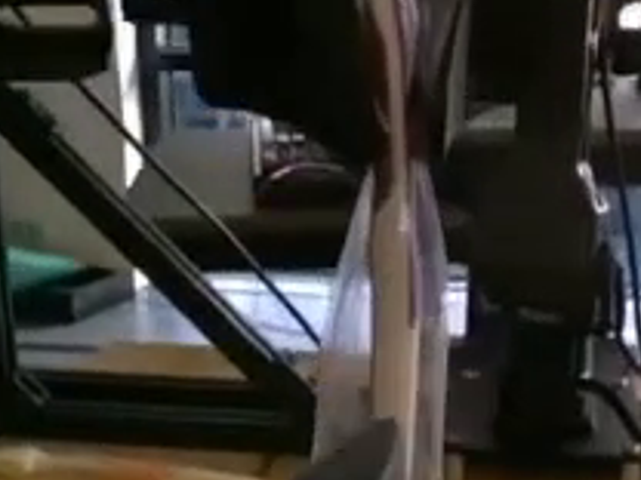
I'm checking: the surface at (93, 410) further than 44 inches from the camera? nope
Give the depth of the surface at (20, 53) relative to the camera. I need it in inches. ~9.6 inches
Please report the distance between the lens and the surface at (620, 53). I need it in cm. ~24.9 centimeters
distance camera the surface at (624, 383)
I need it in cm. ~62.6 centimeters
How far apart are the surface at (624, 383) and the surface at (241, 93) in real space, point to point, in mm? ~485 millimeters
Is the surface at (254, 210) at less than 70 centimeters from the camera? nope
